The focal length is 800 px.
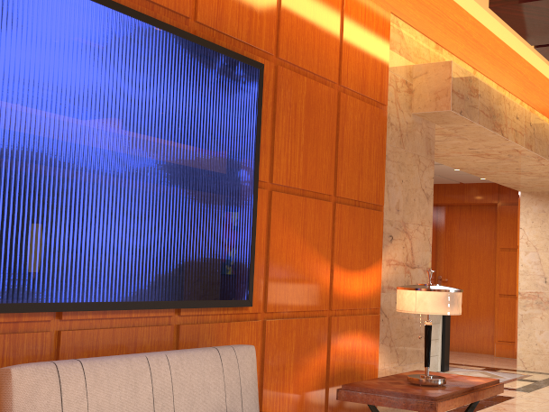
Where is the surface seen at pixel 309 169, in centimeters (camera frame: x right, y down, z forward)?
(24, -24, 534)

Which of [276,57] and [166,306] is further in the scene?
[276,57]

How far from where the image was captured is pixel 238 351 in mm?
4262

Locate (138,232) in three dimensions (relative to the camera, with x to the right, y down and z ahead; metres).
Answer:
(-0.66, 0.13, 3.93)

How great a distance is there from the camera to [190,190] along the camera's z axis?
4257mm

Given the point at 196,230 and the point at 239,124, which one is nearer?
the point at 196,230

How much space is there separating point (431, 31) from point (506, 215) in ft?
24.3

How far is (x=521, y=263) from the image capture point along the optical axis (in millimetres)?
12273

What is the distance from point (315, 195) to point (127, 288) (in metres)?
1.91

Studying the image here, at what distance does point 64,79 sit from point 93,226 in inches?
26.4

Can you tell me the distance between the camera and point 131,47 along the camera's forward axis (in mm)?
3900

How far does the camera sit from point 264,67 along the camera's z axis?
4.92m

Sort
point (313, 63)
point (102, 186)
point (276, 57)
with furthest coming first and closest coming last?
point (313, 63) > point (276, 57) > point (102, 186)

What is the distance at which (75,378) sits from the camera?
3.33m

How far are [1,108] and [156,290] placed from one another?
4.01ft

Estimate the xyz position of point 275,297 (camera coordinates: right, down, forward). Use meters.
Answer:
(0.01, 0.57, 5.00)

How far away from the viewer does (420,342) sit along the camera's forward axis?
693cm

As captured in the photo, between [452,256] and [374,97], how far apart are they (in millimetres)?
9096

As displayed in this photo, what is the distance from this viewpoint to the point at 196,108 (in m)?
4.30

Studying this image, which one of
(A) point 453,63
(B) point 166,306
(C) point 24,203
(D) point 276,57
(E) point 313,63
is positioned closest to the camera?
(C) point 24,203

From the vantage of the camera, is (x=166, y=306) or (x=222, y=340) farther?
(x=222, y=340)

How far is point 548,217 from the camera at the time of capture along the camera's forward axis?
1210cm

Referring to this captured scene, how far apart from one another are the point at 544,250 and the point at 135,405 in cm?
977
